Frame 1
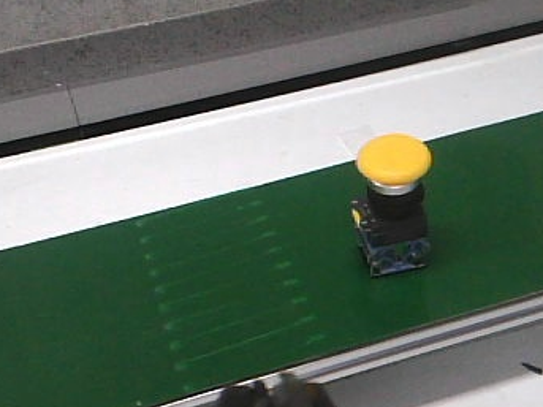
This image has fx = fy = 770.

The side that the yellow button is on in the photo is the right.
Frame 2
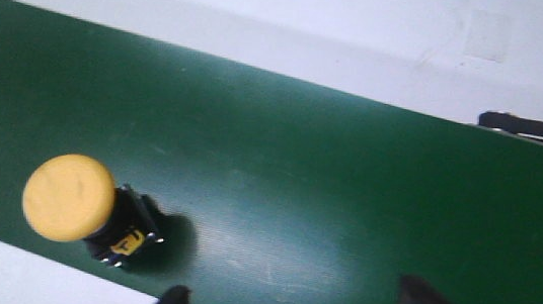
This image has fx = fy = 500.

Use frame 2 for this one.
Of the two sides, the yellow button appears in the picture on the left.
